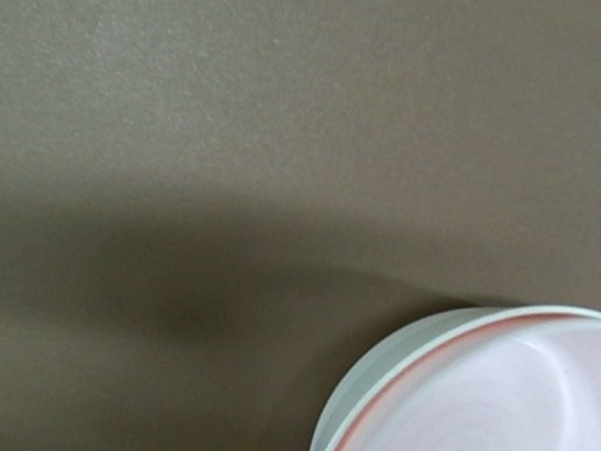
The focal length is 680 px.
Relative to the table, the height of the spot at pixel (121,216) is 0 centimetres.
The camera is 19 centimetres above the table.
